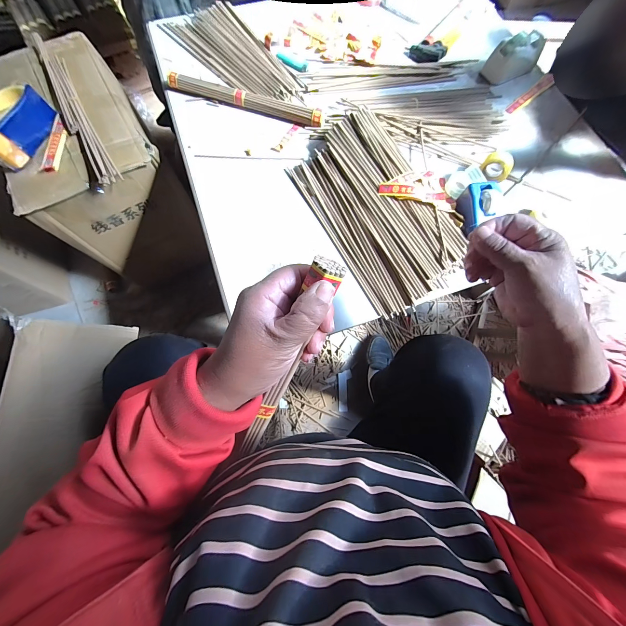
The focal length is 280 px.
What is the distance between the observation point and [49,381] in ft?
1.41

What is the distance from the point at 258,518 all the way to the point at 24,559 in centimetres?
15.0

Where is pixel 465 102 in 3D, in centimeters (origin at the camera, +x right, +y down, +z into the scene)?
(31.2, -43.1, 57.0)

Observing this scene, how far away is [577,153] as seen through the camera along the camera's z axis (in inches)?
21.39

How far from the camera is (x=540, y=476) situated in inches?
10.68

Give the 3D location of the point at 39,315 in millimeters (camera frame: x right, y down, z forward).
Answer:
(-783, 6, 797)

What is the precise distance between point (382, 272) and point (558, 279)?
23.6cm

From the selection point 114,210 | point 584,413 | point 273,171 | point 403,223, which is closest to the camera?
point 584,413

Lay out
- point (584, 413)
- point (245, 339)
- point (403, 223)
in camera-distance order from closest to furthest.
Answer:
point (245, 339) → point (584, 413) → point (403, 223)

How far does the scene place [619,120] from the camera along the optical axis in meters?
0.78

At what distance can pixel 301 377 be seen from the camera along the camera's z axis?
2.687 ft

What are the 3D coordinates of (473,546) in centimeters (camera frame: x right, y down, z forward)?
(10.6, 15.4, 18.3)

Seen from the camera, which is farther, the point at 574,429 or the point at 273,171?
the point at 273,171

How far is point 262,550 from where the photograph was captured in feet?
0.53

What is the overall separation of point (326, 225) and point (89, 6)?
111.3 cm

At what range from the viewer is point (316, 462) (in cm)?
22.7

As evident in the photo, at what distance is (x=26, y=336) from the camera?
42.7cm

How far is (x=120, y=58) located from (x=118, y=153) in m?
0.80

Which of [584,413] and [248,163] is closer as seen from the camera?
[584,413]

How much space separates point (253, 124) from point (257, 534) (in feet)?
2.05

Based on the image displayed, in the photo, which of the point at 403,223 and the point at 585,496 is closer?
the point at 585,496

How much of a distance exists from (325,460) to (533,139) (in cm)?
71.0

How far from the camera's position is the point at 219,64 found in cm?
58.2
